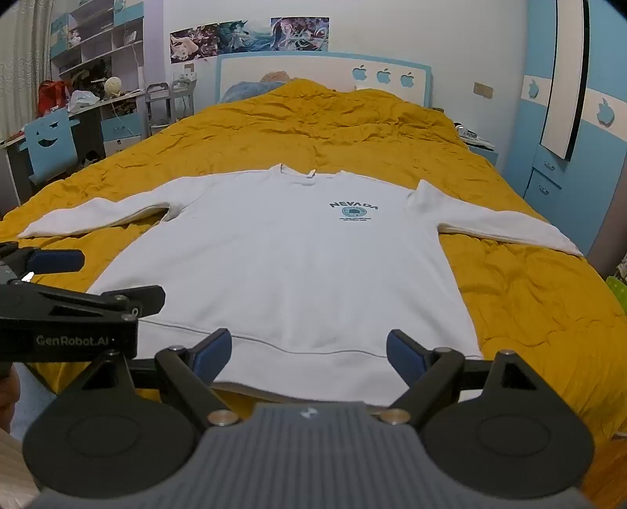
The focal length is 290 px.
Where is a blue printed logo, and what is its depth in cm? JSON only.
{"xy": [349, 211], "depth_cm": 56.9}
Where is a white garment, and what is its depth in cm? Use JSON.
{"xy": [310, 267], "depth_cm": 39.9}
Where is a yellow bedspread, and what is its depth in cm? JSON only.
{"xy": [540, 303], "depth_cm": 34.7}
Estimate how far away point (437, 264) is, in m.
0.398
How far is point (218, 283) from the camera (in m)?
0.344
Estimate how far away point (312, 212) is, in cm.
55.8
